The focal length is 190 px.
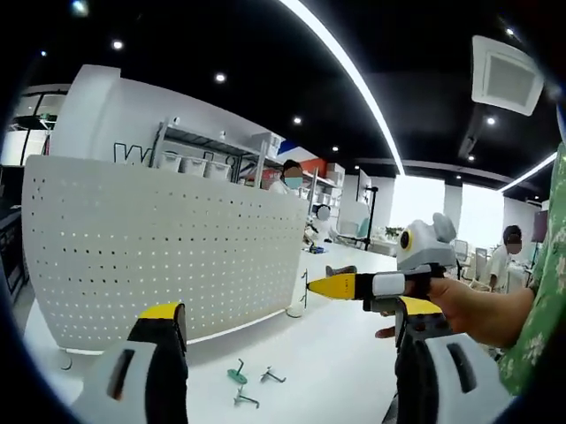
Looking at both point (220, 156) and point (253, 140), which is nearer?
point (220, 156)

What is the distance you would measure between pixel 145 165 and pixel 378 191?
6012 millimetres

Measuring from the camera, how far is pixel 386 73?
5.395 feet

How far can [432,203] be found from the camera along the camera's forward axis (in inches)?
171.11

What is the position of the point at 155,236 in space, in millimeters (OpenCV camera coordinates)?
(-223, 33, 257)

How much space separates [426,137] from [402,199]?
250.9 centimetres

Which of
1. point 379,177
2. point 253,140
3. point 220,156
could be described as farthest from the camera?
point 379,177

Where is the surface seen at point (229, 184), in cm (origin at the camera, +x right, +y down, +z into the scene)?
(-11.5, -6.4, 35.7)

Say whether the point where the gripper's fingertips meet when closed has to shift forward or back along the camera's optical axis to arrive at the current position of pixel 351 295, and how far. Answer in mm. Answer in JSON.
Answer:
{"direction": "forward", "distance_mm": 37}

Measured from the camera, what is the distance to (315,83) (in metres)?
2.248

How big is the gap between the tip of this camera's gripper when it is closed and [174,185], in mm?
261

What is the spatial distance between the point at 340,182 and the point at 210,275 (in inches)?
197.66

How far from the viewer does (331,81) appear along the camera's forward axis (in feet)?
7.024

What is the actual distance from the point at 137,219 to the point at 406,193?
612.6 cm

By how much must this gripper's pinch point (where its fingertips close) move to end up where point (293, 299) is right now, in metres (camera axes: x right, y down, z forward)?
(0.024, 0.263, 0.531)

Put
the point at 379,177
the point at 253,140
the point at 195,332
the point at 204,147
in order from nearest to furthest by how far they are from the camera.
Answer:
the point at 195,332 → the point at 204,147 → the point at 253,140 → the point at 379,177

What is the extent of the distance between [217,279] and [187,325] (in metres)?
0.132

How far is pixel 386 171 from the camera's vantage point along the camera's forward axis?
5270 millimetres

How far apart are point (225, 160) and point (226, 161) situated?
38 mm

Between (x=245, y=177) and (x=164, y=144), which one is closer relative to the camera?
(x=164, y=144)

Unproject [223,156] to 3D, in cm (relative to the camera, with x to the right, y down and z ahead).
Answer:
(-105.6, -98.5, 284.8)

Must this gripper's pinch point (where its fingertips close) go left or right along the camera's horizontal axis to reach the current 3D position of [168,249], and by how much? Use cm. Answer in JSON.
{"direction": "left", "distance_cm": 20.7}

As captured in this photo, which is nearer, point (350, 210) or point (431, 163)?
point (431, 163)

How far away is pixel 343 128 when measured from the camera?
11.679 ft

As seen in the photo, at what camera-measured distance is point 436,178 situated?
430.7 centimetres

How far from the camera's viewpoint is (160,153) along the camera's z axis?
65.18 inches

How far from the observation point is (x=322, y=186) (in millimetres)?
4749
